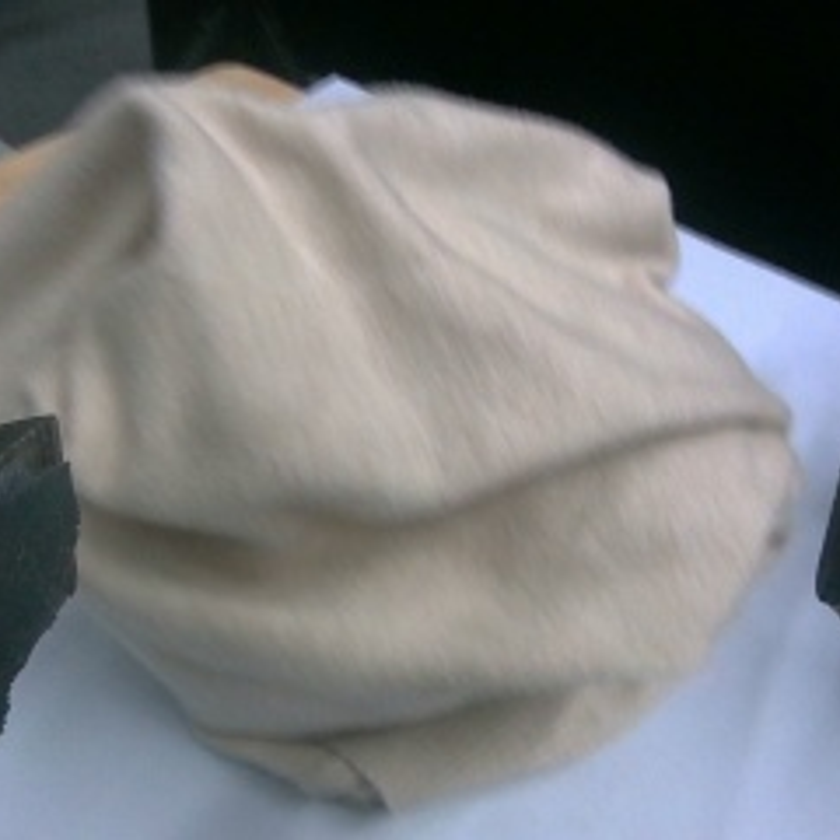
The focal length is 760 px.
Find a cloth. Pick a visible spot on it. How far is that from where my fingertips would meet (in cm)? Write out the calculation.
Where the fingertips would meet: pixel (442, 433), depth: about 11.2 cm
Cloth: pixel (369, 456), depth: about 16.4 cm
Ahead = object depth - fingertip depth = 16.4 - 11.2 = 5.2 cm
Right of the fingertips: about -1.1 cm
Down from the fingertips: about 0.6 cm
Total distance = sqrt(ahead^2 + right^2 + down^2) = sqrt(5.2^2 + (-1.1)^2 + 0.6^2) = 5.3 cm
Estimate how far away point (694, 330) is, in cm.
21.9
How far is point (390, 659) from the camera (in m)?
0.18
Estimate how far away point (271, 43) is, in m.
1.35
